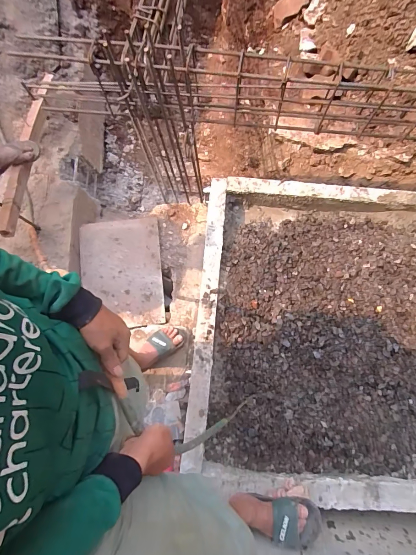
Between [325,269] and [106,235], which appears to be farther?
[106,235]

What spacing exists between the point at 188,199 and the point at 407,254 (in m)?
1.209

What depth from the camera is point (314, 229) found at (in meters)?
1.361

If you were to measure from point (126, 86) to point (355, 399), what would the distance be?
141.2cm

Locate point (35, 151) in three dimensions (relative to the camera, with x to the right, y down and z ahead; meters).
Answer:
(-0.723, -0.532, 1.276)

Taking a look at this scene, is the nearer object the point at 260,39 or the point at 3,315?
the point at 3,315

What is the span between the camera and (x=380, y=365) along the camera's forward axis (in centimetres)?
117.5

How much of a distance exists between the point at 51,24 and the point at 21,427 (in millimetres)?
2217

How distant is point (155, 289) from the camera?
57.66 inches

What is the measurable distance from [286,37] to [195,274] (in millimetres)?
1563

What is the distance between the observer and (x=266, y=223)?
140.3 cm

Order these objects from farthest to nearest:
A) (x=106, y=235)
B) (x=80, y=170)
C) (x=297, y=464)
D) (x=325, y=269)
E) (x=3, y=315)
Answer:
(x=80, y=170) > (x=106, y=235) > (x=325, y=269) > (x=297, y=464) > (x=3, y=315)

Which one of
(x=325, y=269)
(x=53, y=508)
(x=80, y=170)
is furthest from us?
(x=80, y=170)

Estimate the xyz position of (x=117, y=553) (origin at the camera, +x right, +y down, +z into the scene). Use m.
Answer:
(-0.126, 0.385, 0.451)

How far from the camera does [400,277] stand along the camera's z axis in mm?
1274

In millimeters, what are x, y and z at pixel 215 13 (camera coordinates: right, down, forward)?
(58, -1901, 2091)

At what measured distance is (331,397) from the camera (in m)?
1.110

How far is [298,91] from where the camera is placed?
116.1 centimetres

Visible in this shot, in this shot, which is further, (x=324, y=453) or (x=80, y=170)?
(x=80, y=170)

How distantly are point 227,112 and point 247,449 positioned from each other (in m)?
1.284

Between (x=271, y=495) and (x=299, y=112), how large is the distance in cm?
140.5

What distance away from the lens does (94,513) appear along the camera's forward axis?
36.9 cm

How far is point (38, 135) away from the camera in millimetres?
1562
